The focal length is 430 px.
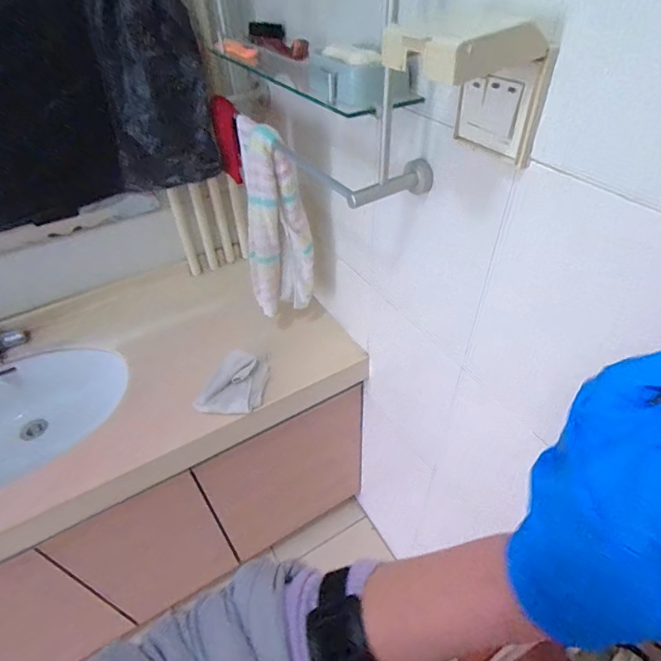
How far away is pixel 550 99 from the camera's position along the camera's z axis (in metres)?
0.394

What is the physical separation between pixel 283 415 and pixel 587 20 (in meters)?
0.800

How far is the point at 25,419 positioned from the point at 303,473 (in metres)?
0.749

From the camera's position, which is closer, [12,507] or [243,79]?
[12,507]

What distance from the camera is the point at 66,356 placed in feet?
3.567

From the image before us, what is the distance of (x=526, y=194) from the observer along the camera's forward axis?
0.459 metres

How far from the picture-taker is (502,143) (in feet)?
1.432

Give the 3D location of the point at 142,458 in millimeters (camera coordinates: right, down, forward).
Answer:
(-347, 236, 786)

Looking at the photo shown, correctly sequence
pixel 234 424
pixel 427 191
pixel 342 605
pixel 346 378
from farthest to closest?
pixel 346 378, pixel 234 424, pixel 427 191, pixel 342 605

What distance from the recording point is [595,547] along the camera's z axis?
0.190m

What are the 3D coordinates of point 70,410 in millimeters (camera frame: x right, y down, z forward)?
(-696, 215, 1143)

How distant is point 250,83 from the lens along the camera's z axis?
0.925 metres

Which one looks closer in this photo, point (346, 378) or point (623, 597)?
point (623, 597)

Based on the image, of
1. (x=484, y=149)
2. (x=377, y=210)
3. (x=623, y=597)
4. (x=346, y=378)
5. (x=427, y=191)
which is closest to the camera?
(x=623, y=597)

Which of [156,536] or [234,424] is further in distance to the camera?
[156,536]

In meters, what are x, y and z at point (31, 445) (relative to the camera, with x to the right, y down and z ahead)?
(-0.752, 0.288, 1.073)

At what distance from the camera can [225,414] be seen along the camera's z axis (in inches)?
33.57

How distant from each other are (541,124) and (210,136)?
0.756 m

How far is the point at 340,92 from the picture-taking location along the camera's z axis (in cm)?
51.7

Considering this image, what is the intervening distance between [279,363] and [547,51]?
844 mm

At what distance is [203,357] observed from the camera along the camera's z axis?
95.0cm

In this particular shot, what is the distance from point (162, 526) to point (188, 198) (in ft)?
2.662

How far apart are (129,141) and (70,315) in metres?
0.455
